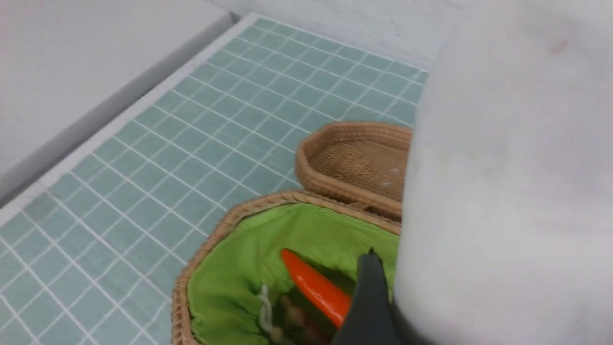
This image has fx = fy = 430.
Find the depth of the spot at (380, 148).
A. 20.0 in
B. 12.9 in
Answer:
A
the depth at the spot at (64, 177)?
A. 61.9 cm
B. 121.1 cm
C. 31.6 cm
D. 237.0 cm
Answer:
A
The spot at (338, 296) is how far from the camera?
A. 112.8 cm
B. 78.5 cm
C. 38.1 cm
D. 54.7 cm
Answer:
C
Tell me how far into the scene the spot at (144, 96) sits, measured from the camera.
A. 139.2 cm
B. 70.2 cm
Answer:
B
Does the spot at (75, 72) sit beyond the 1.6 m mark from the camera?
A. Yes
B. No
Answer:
B
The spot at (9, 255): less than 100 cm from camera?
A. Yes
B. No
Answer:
A
